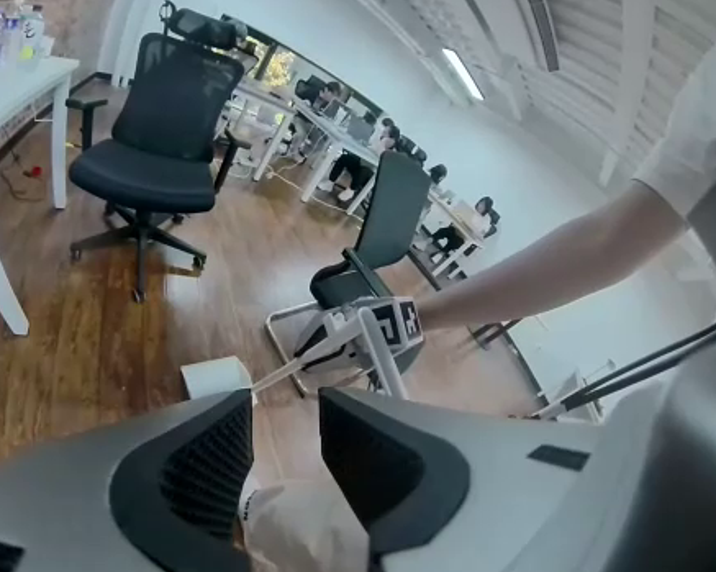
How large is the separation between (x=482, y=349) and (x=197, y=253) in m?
3.21

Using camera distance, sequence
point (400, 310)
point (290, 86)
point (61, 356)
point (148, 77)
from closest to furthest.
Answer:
1. point (400, 310)
2. point (61, 356)
3. point (148, 77)
4. point (290, 86)

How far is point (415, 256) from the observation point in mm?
1250

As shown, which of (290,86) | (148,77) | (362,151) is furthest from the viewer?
(290,86)

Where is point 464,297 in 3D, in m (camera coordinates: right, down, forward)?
(0.155, 0.018, 0.367)

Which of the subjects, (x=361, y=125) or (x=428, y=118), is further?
(x=428, y=118)

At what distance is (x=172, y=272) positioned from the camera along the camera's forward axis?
3.162 ft

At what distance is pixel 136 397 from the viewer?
59.7 cm

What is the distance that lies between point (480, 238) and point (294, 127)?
2919 mm

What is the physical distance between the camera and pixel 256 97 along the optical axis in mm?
1449

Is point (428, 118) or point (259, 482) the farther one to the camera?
point (428, 118)

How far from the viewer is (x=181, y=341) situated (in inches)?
32.58

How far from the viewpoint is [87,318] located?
1.871 feet

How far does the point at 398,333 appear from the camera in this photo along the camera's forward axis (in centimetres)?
32.7

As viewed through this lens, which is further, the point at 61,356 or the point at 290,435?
the point at 290,435

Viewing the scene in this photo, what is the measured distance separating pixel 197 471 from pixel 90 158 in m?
0.95

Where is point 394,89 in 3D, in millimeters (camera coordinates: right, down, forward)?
(885, -3583, 3914)

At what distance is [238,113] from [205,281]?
2954mm

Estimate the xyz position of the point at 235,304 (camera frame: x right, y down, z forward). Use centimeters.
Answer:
(-60.6, 10.1, 113.1)

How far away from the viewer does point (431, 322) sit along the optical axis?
0.40 m

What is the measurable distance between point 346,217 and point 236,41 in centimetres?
218.0

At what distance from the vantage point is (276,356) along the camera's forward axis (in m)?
1.12

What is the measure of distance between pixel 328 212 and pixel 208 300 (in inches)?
74.04
